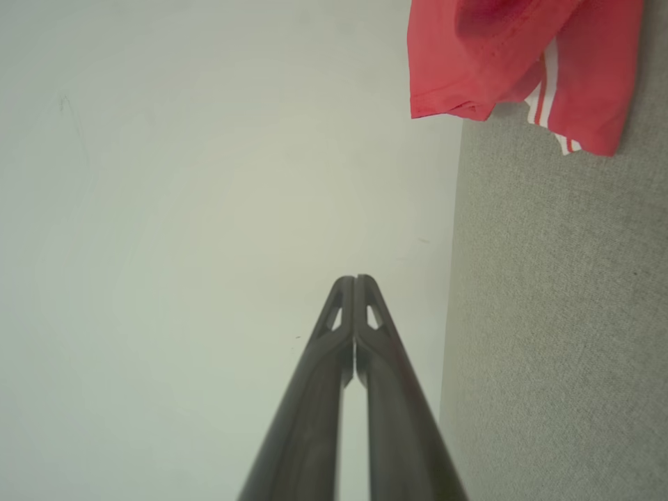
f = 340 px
**Please tell me whether the point at <298, 228> or the point at <552, 237> is farther from the camera.**
the point at <298, 228>

**How far away from the viewer does the point at <590, 396> sit?**
16cm

**ok so the point at <90, 71> and the point at <74, 314>, which one is further away from the camera in this shot**
the point at <74, 314>

